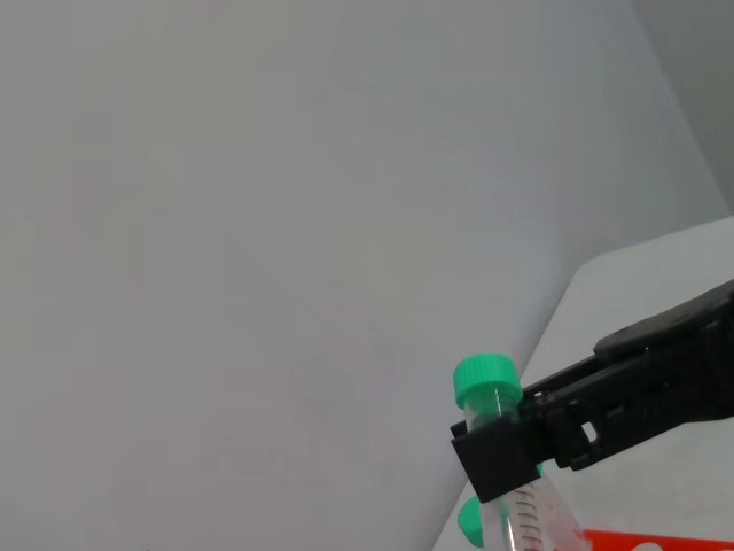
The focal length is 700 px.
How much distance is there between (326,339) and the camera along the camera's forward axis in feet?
1.58

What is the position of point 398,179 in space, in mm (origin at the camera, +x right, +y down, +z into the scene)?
(31, -79, 554)

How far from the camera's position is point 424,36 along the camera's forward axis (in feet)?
1.97

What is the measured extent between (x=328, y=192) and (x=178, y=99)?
0.406 feet

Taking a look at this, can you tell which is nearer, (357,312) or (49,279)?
(49,279)

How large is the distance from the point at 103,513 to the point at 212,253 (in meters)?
0.16

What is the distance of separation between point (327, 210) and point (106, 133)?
161 millimetres

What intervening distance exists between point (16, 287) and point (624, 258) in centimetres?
53.4

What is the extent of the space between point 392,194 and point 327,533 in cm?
25.3

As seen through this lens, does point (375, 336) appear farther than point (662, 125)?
No

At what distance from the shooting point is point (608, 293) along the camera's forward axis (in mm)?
638

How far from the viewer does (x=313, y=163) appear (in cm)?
49.8

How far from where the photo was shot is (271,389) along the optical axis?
1.456 ft

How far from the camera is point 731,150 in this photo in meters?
0.86

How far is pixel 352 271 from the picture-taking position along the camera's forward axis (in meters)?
0.51

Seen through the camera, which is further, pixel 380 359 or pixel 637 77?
pixel 637 77

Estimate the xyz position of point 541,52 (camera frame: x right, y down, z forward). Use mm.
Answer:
(187, -232, 720)

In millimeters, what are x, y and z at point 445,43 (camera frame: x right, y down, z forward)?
(76, -207, 617)

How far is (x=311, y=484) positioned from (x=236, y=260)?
0.15 meters

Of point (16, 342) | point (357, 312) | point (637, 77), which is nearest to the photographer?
point (16, 342)

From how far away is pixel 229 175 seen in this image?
0.45 m

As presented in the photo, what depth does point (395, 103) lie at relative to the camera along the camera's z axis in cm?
56.3

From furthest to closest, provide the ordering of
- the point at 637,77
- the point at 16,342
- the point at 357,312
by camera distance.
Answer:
1. the point at 637,77
2. the point at 357,312
3. the point at 16,342
